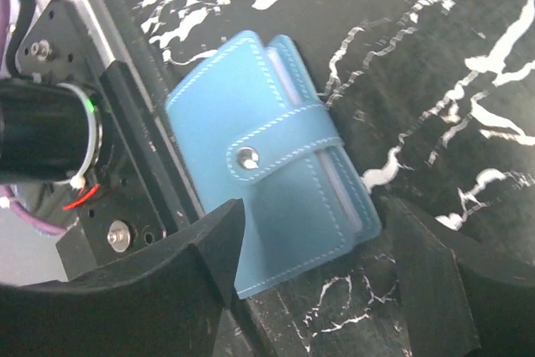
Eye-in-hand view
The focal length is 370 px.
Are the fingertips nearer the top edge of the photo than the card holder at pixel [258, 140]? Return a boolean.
False
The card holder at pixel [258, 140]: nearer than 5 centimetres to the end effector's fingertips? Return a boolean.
True
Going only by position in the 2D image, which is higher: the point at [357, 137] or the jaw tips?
The point at [357, 137]
